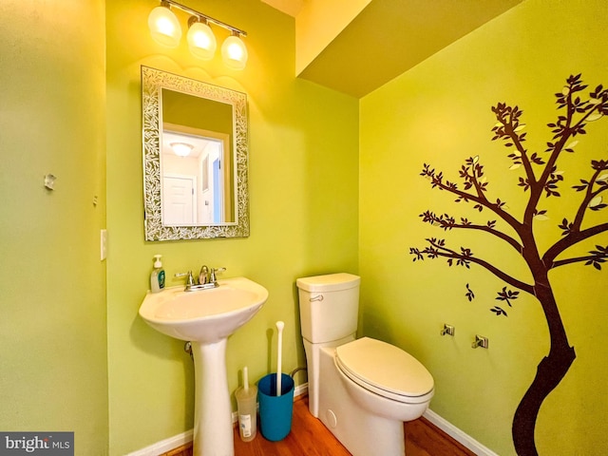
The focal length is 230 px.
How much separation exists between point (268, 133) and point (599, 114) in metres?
1.42

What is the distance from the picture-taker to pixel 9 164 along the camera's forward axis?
38 centimetres

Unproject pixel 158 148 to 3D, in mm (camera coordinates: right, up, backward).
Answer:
(-703, 382, -1129)

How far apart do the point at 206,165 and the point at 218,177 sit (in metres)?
0.08

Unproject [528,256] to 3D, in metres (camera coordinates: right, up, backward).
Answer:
(0.96, -0.12, -1.00)

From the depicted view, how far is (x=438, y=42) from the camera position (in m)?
1.23

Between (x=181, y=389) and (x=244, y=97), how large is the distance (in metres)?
1.62

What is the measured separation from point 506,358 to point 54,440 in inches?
61.7

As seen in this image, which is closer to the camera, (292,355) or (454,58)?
(454,58)

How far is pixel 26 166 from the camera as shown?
0.43m

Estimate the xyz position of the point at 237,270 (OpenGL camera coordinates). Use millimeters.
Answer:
(-386, -243, -1349)

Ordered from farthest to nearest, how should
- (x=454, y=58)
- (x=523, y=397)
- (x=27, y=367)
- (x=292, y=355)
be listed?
(x=292, y=355)
(x=454, y=58)
(x=523, y=397)
(x=27, y=367)

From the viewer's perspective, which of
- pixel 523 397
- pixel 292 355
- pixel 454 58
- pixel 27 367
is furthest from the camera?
pixel 292 355

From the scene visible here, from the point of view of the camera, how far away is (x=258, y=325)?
142 cm

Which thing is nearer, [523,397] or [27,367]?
[27,367]

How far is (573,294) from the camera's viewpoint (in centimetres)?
90

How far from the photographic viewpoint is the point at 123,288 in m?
1.08

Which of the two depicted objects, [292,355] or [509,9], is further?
[292,355]

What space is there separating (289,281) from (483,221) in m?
1.11

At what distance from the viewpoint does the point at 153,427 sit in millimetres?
1154

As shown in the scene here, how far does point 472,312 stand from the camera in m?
1.18

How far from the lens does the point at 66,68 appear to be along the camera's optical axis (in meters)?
0.62

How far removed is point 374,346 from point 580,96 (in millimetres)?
1382
